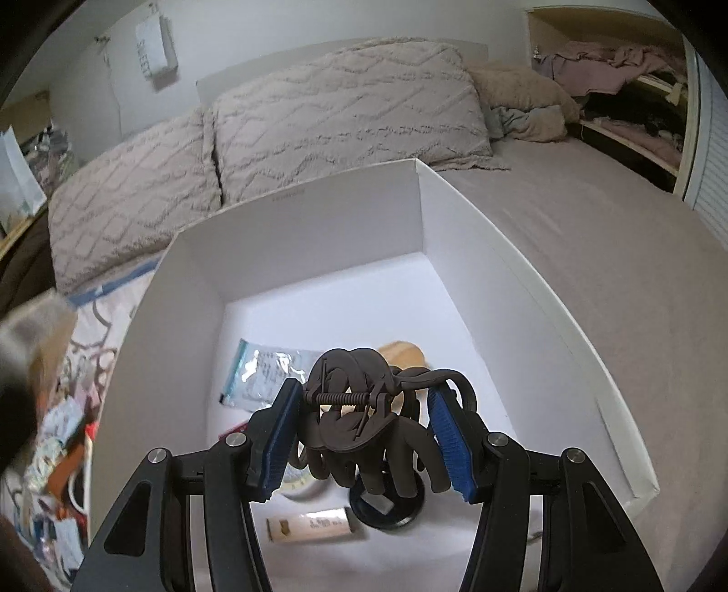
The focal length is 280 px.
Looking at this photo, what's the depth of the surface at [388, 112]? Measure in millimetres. 499 mm.
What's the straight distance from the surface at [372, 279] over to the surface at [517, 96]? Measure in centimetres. 84.9 cm.
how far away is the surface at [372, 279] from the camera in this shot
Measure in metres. 0.303 m.
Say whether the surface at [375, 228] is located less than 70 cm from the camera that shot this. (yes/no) Yes.
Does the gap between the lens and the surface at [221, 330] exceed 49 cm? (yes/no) No.
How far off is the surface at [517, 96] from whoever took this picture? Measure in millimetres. 589 mm.
